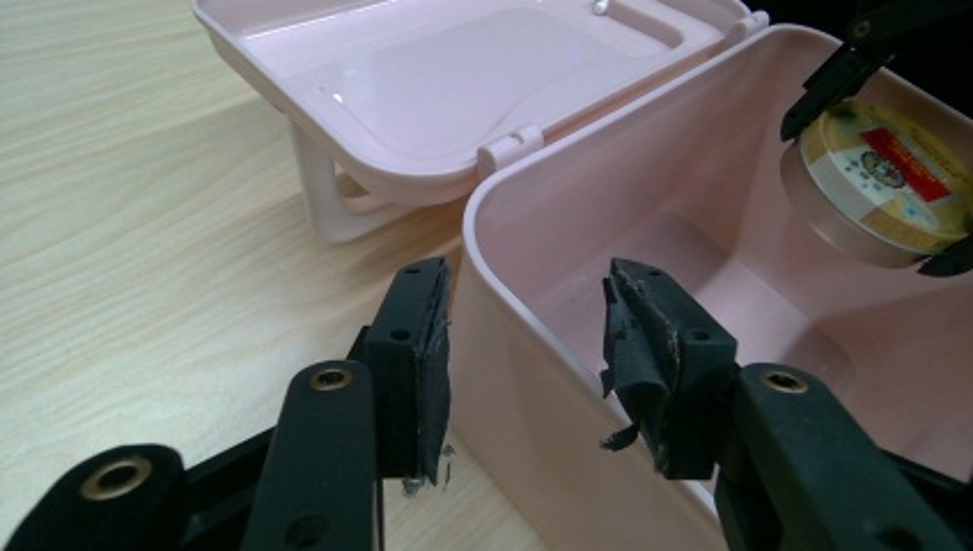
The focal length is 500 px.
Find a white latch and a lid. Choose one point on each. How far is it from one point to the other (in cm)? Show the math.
White latch: at (522, 143), depth ≈ 14.4 cm
Lid: at (889, 177), depth ≈ 18.4 cm
Offset across the image ≈ 14.0 cm
Depth offset = 18.4 - 14.4 = 4.0 cm
Straight-line distance = √(offset across the image² + depth offset²) = √(14.0² + 4.0²) = 14.6 cm
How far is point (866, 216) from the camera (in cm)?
17.8
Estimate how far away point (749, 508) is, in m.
0.07
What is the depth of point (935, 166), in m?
0.19
